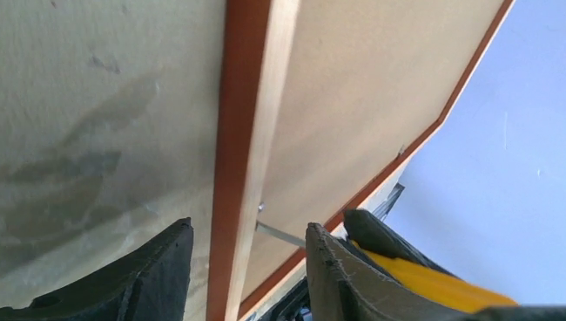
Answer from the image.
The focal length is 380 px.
| camera depth of point (230, 315) | 0.258m |
| camera-to-point (214, 247) distance | 0.211m |
| point (204, 283) compared to point (37, 269), nearer | point (37, 269) |
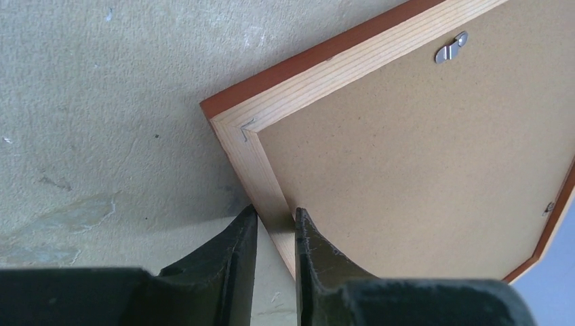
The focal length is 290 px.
| camera depth of point (118, 14) | 0.090m |
| camera-to-point (66, 49) distance | 0.088m |
| point (262, 47) compared to point (55, 60), nearer | point (55, 60) |
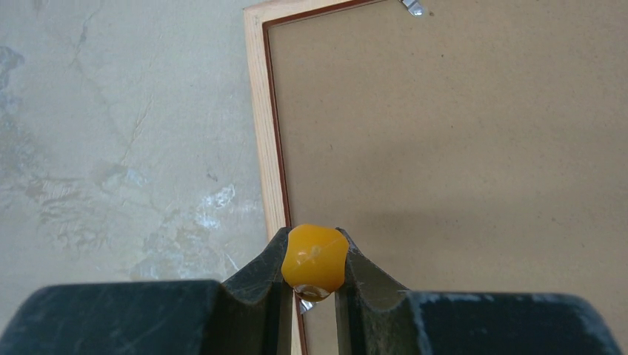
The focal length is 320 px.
| camera depth of point (462, 181) | 0.200m |
| camera-to-point (88, 78) distance | 0.271m |
| point (334, 139) compared to point (282, 238), nearer | point (282, 238) |
